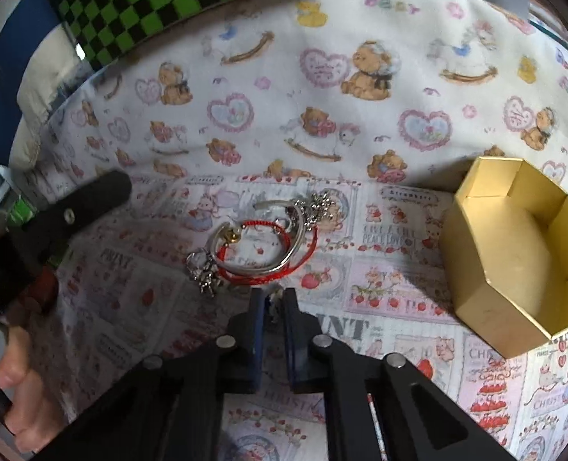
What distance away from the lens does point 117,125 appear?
0.177 m

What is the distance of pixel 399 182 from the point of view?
0.163 m

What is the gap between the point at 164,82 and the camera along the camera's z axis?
13.4 cm

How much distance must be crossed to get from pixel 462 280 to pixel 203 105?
0.645ft

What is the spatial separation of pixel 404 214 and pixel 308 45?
120mm

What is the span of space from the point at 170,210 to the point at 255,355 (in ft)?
0.530

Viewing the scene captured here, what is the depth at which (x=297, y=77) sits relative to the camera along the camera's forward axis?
0.395 ft

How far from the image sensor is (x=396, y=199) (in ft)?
0.505

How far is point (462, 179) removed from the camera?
138 mm

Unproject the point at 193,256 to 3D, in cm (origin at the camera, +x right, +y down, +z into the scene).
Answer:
(-6.4, 1.9, 16.0)

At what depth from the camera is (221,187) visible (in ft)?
0.650

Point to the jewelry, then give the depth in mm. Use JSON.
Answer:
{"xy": [259, 240], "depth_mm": 160}

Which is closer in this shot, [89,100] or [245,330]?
[245,330]

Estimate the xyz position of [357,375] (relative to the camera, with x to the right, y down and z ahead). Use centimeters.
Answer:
(2.4, 4.5, 6.2)

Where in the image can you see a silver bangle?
(286,259)

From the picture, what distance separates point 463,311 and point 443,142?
10.4cm

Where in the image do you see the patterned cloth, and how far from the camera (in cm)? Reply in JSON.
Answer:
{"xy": [353, 275], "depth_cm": 13.1}

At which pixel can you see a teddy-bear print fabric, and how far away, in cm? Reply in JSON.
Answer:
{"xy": [314, 99], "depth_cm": 13.1}

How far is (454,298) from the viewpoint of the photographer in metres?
0.103

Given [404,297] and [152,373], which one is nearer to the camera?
[152,373]
